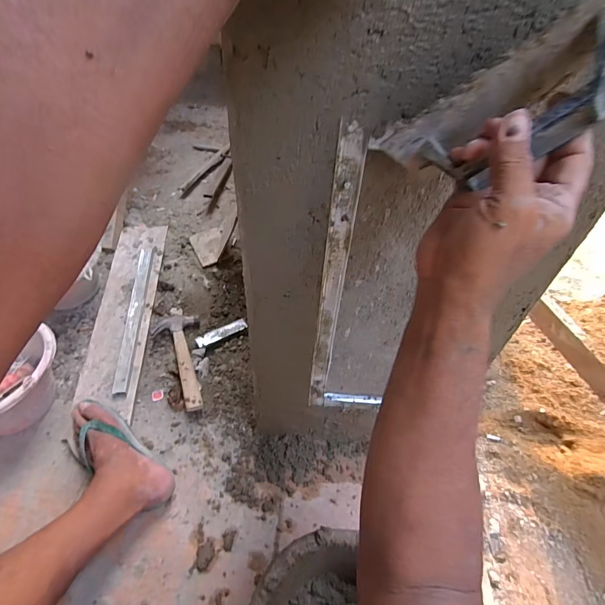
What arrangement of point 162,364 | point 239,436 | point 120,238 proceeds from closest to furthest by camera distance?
point 239,436
point 162,364
point 120,238

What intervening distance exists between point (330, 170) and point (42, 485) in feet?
2.663

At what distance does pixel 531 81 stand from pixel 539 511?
0.842 meters

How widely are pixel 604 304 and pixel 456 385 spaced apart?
1183 mm

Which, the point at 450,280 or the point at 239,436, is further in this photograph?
the point at 239,436

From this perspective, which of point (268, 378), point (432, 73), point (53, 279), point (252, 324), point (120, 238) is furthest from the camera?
point (120, 238)

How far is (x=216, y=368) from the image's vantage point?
89.2 centimetres

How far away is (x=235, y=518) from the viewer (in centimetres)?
69.3

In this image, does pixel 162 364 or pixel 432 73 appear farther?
pixel 162 364

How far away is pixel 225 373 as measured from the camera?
0.883 m

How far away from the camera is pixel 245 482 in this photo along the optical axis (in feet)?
2.410

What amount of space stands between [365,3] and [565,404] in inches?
39.34

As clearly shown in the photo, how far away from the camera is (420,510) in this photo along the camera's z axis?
0.279m

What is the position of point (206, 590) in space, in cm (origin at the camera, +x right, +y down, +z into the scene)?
(-16.4, 49.3, 61.7)

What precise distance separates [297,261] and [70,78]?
1.178 feet

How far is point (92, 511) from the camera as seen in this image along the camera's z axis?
23.14 inches

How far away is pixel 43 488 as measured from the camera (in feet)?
2.330

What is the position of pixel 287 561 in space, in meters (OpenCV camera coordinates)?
(-0.021, 0.374, 0.520)

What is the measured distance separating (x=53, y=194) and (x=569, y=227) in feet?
0.957

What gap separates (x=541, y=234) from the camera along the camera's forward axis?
0.767 ft

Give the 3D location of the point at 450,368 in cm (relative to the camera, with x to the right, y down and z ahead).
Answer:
(11.0, 4.9, 26.8)

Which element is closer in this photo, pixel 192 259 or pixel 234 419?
pixel 234 419

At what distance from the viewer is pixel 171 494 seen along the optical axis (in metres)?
0.710
